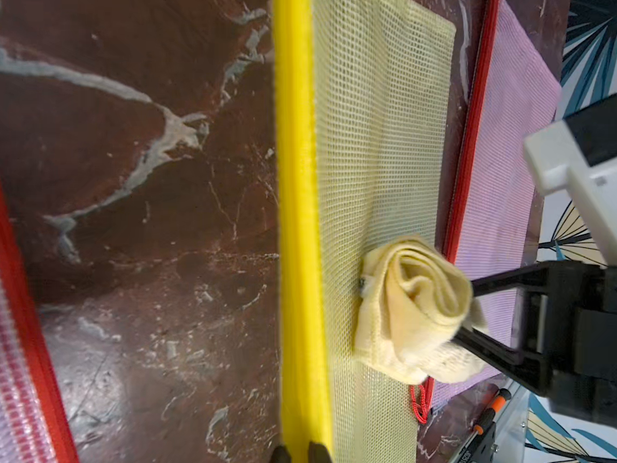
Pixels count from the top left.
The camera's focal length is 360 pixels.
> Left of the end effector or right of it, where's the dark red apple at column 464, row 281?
I don't see a dark red apple.
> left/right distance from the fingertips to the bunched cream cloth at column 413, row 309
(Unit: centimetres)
Roughly 6.1 cm right.
